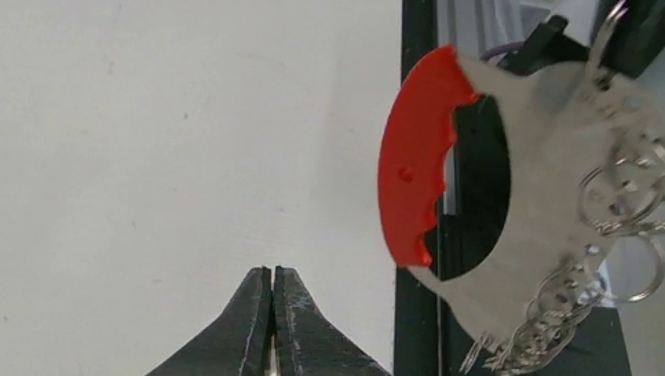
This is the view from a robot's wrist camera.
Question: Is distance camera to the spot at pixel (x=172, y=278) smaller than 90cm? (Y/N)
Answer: Y

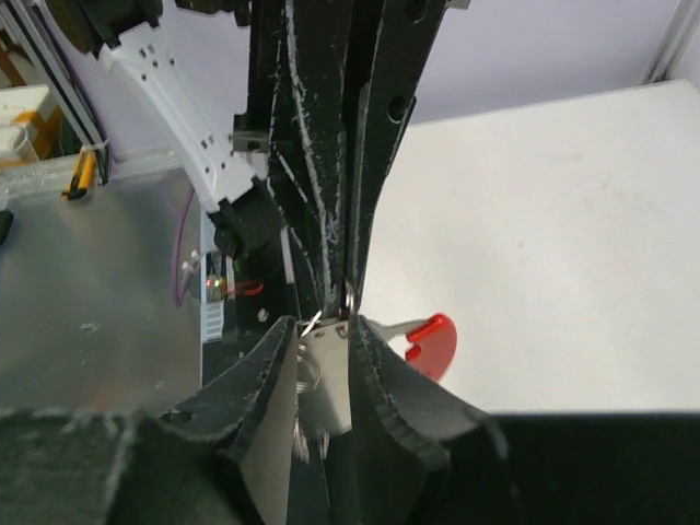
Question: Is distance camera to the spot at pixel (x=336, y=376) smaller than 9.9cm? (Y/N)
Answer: N

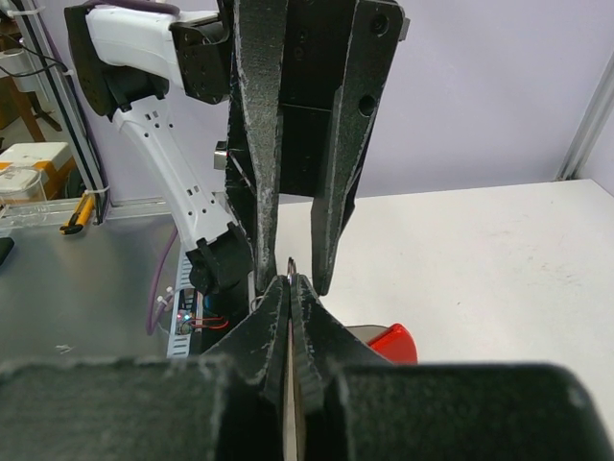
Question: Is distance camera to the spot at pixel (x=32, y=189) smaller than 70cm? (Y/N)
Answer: N

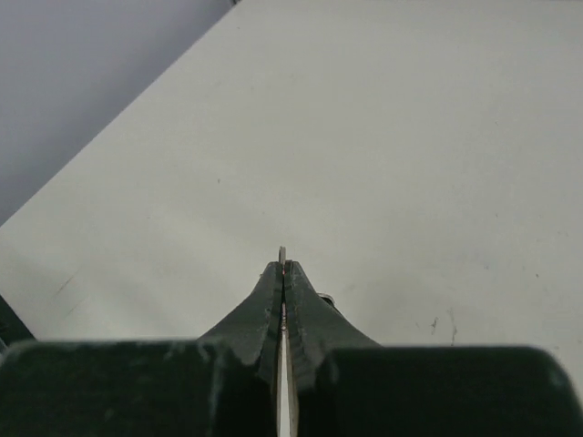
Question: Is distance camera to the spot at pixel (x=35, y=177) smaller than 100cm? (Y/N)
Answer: Y

